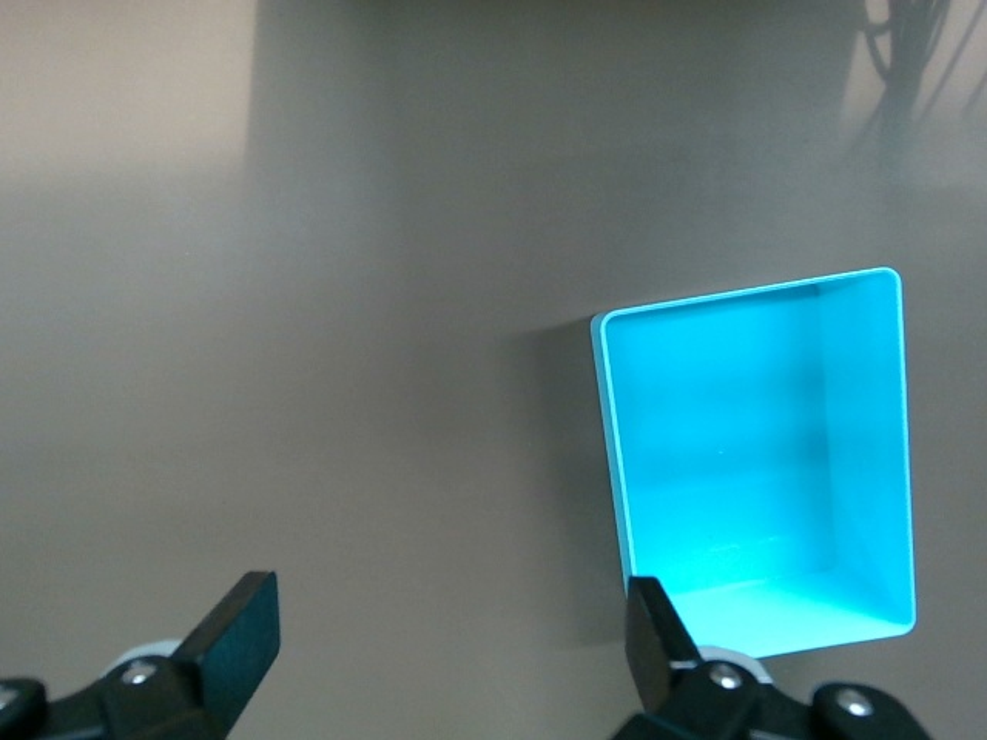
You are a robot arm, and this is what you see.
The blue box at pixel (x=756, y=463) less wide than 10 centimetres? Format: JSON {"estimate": false}
